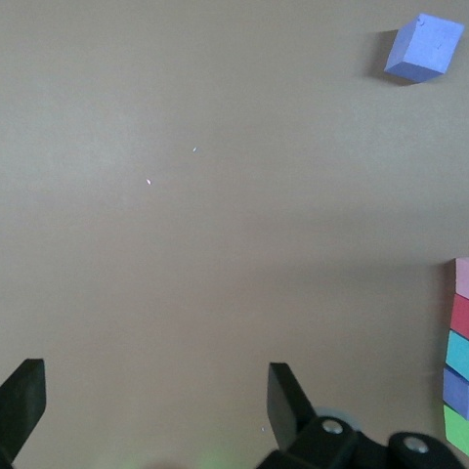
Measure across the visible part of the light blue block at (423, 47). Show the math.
True size ≈ 7.7 cm
Endpoints: (395, 38), (451, 57)
Size in the image = √((451 - 395)² + (57 - 38)²) = 59 px
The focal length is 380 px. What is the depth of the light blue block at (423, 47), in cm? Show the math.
Depth = focal length × true size / size in the image = 380 × 7.7 / 59 = 49.6 cm
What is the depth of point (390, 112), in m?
0.572
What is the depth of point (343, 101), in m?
0.573
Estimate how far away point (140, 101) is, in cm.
59.1
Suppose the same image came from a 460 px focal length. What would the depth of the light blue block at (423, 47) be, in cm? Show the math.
Depth = focal length × true size / size in the image = 460 × 7.7 / 59 = 60.0 cm
